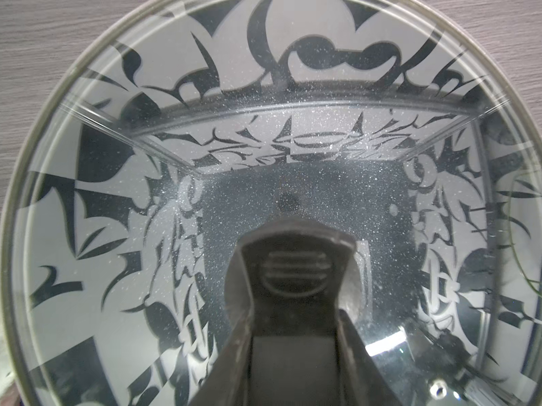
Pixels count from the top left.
Which one's nearer, point (421, 252) or point (473, 71)? Point (473, 71).
Point (35, 27) vs point (94, 392), which is nearer the lens? Point (94, 392).
Tell me the distance between the camera and point (36, 312). 10.9 cm.
Any idea how far point (473, 71) is from point (421, 252)? 10.2 cm.
What is the depth value of point (529, 369)? 9.4 cm.
